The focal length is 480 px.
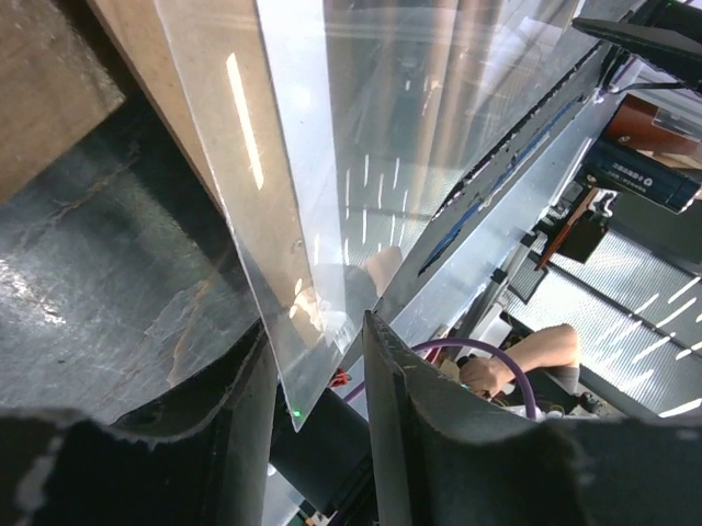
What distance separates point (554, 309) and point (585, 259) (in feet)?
2.424

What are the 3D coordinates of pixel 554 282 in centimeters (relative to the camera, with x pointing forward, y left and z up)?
(415.3, -173.9, -16.5)

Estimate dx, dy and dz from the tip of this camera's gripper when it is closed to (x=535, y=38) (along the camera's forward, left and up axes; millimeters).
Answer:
(136, -119, 151)

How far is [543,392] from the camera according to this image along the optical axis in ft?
3.750

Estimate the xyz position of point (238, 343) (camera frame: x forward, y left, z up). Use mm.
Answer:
(114, 27, -20)

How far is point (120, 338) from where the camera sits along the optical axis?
0.478 ft

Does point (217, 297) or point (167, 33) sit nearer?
point (167, 33)

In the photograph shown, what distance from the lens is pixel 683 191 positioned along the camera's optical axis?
0.958 m

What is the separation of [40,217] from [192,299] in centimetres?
7.1

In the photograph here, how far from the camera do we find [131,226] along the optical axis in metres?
0.122

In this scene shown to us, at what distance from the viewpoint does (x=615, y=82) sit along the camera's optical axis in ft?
1.965

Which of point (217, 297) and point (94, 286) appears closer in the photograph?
point (94, 286)

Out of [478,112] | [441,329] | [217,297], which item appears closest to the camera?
[217,297]

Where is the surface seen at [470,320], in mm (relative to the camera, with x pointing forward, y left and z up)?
(1083, -266, -130)

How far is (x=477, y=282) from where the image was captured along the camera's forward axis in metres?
0.821

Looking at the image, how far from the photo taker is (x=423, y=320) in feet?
1.935

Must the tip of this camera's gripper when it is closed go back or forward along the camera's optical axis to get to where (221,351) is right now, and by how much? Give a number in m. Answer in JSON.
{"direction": "forward", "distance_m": 0.058}

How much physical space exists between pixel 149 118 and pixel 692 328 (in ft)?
15.067

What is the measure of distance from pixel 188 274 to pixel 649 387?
443.4cm

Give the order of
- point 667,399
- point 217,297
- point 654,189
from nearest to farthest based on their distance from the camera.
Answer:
point 217,297 < point 654,189 < point 667,399

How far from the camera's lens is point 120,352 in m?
0.150

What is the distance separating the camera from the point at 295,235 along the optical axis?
14.0 centimetres

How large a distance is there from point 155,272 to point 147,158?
0.133 feet

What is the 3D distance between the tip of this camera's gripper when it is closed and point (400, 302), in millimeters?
284

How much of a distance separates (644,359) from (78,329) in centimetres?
445.7

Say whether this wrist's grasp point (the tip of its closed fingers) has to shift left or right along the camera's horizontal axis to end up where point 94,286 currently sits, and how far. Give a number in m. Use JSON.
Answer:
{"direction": "left", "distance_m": 0.059}

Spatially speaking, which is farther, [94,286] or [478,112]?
[478,112]
